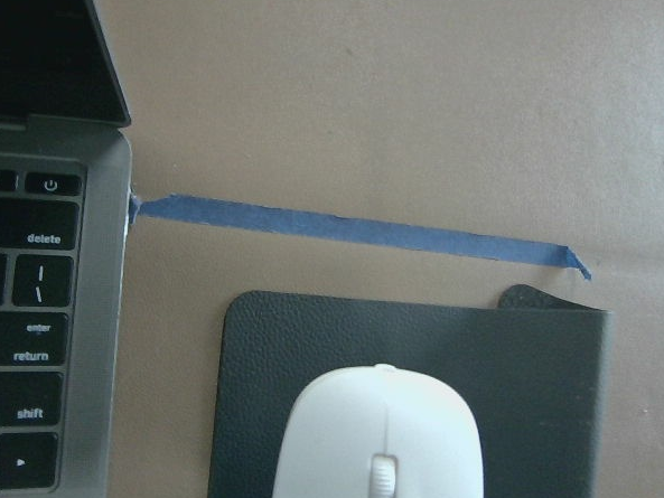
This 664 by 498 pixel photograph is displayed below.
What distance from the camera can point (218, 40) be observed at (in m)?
0.203

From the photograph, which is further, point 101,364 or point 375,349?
point 375,349

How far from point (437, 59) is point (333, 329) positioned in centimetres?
12.5

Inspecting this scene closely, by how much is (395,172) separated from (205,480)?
135mm

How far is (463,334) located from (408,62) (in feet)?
0.382

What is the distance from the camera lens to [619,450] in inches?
8.73

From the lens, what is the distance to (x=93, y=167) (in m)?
0.177

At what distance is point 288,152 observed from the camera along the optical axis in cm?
20.4

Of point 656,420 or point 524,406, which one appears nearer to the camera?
point 524,406

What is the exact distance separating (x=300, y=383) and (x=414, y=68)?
0.138 metres

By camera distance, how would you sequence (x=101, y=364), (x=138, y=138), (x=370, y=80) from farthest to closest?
(x=370, y=80) → (x=138, y=138) → (x=101, y=364)

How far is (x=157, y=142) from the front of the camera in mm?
192

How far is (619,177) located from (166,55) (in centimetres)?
20.5

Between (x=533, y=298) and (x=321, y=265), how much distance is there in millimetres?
92

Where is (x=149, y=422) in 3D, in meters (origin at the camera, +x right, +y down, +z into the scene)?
(-0.062, 0.059, 0.178)

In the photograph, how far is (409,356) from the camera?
0.664ft

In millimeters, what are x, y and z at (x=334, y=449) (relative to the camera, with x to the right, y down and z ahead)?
(1, 51, 132)

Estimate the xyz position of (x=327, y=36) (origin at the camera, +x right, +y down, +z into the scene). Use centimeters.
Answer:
(-0.2, -8.8, 21.5)

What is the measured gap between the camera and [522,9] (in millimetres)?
240

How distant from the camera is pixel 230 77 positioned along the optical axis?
0.664 ft

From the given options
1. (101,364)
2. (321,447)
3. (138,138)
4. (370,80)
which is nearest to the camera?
(321,447)

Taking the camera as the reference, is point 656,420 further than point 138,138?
Yes

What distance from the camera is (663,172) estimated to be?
0.247 metres
